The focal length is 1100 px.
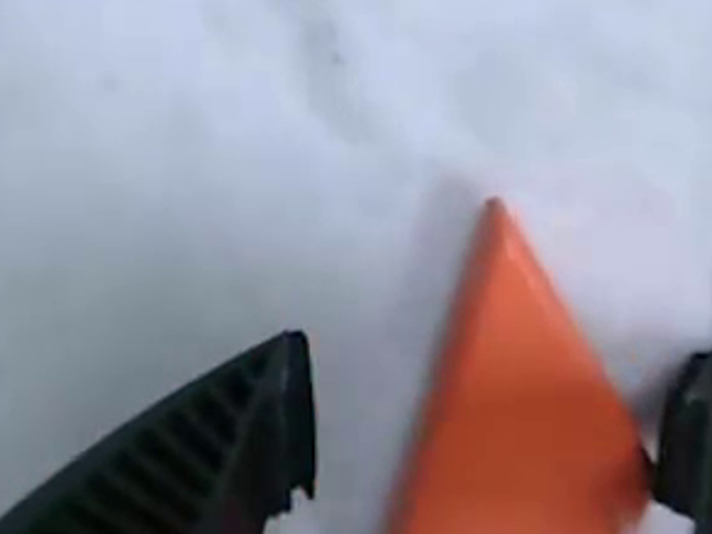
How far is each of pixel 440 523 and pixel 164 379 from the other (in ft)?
0.12

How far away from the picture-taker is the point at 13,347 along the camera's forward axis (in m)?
0.13

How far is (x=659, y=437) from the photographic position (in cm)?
11.9

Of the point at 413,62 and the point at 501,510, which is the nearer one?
the point at 413,62

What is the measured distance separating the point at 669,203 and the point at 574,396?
2.3cm

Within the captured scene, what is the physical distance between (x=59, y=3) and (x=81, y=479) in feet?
0.15

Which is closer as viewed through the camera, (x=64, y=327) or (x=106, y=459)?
(x=106, y=459)

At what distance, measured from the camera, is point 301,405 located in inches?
4.74

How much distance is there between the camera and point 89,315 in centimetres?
12.3

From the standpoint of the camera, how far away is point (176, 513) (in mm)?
98

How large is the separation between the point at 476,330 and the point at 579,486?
0.076 ft

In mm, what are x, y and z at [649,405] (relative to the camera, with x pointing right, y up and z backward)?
(32, -15, -120)

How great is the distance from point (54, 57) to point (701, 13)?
6.3cm

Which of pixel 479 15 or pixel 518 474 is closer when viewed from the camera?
pixel 479 15

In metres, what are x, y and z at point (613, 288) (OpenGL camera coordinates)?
(0.027, -0.002, -0.114)

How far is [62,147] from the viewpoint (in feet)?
0.37

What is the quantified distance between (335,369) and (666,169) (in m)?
0.04

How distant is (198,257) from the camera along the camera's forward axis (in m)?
0.12

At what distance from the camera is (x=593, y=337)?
0.12 meters

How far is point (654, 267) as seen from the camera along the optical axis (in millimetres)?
112

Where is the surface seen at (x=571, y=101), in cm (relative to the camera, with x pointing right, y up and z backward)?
(2.1, 1.6, -10.6)
